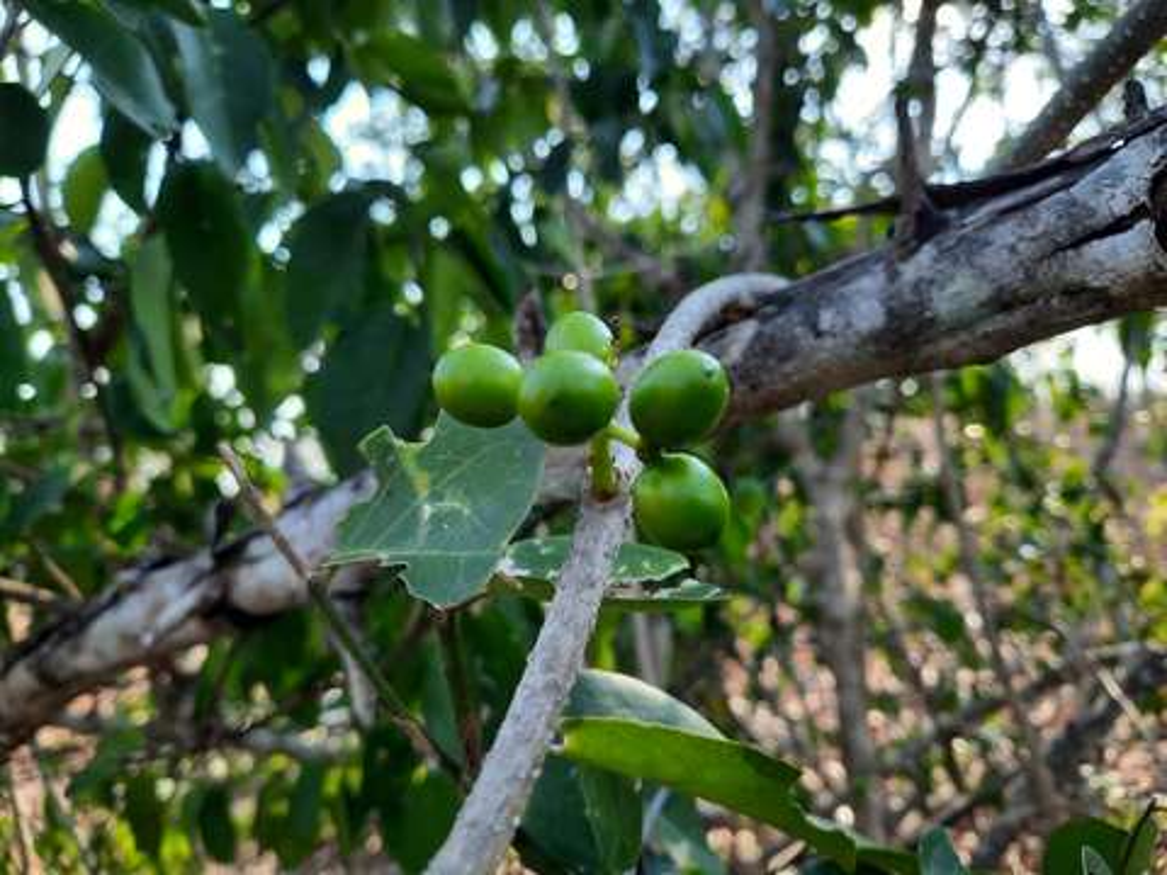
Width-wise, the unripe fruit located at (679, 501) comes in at 1.2 cm.
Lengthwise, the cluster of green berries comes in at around 3.9 cm.
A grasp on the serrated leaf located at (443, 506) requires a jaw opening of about 3.1 cm.
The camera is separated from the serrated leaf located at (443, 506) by 24.3 cm.
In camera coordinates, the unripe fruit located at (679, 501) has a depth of 23.6 cm.
